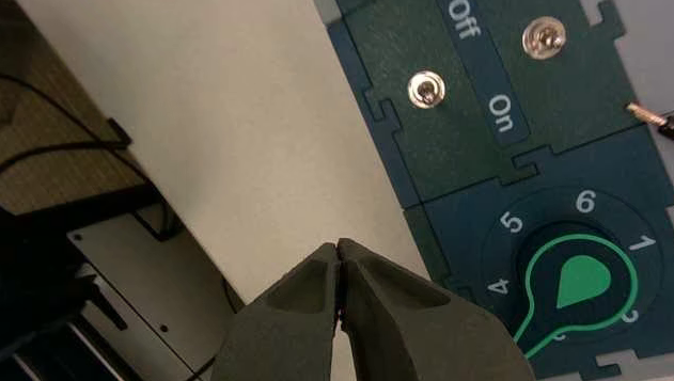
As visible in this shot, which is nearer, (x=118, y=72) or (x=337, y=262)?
(x=337, y=262)

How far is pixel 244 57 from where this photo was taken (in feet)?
1.069

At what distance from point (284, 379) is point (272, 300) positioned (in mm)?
24

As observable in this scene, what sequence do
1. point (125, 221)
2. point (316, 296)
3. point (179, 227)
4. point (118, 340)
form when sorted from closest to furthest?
1. point (316, 296)
2. point (118, 340)
3. point (125, 221)
4. point (179, 227)

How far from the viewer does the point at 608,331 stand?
214 mm

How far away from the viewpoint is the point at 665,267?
20.4cm

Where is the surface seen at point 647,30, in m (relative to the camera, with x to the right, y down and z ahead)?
(0.127, -0.066, 0.192)

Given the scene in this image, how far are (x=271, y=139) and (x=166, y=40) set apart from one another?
116mm

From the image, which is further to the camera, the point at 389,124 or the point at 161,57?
the point at 161,57

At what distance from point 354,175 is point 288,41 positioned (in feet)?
0.345

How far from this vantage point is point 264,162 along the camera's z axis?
33.5 centimetres

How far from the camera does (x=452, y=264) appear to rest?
8.96 inches

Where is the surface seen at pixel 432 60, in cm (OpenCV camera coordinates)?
(4.4, -6.1, 21.4)

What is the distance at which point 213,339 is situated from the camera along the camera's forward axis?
0.521 meters

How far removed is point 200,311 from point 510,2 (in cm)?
47.8

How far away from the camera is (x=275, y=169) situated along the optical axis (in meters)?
0.334

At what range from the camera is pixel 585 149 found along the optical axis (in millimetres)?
204

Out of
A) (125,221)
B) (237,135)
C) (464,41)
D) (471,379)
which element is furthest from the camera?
(125,221)

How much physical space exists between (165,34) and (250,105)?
0.090m

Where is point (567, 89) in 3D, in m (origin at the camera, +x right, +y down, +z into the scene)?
(0.100, -0.044, 0.202)

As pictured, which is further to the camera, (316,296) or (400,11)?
(400,11)

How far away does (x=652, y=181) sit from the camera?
200 mm

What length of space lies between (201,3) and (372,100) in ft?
0.603
